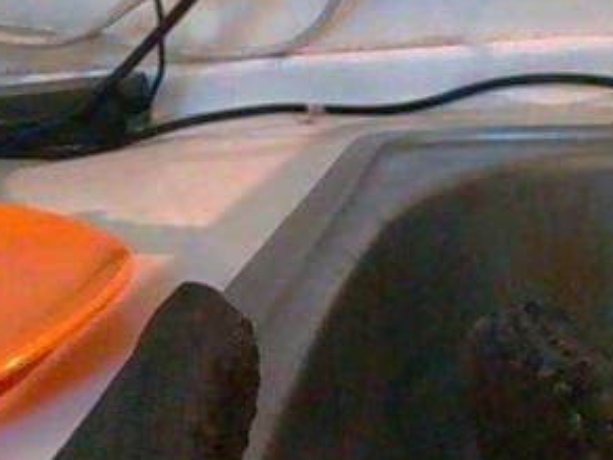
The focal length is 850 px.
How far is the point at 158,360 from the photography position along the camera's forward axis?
8.3cm

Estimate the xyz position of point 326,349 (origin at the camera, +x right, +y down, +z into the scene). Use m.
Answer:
(0.006, 0.037, 0.259)

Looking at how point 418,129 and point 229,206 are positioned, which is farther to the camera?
point 418,129

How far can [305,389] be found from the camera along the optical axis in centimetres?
23.3

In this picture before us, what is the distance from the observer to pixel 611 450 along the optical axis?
7.0 cm

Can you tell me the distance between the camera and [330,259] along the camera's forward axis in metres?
0.304

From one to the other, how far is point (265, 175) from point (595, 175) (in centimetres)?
15.8

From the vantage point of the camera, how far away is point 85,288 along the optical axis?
0.253m

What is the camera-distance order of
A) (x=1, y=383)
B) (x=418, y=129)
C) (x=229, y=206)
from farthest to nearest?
1. (x=418, y=129)
2. (x=229, y=206)
3. (x=1, y=383)

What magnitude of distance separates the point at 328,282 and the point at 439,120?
21.3 centimetres

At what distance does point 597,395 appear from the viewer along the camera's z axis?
0.248 ft

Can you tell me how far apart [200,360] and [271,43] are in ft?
1.528

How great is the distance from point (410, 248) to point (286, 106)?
0.617 ft

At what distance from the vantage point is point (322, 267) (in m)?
0.296

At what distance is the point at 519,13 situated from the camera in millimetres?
486

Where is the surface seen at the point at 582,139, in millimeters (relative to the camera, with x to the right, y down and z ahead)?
(136, -44, 415)

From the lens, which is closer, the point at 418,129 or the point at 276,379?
the point at 276,379

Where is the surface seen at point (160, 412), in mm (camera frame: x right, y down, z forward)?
(-13, 16, 73)

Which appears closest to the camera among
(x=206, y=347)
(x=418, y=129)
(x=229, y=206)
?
(x=206, y=347)

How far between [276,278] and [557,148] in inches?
7.43

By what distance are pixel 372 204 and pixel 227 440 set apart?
287mm

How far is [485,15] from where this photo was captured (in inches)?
19.33

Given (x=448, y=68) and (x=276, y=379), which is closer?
(x=276, y=379)
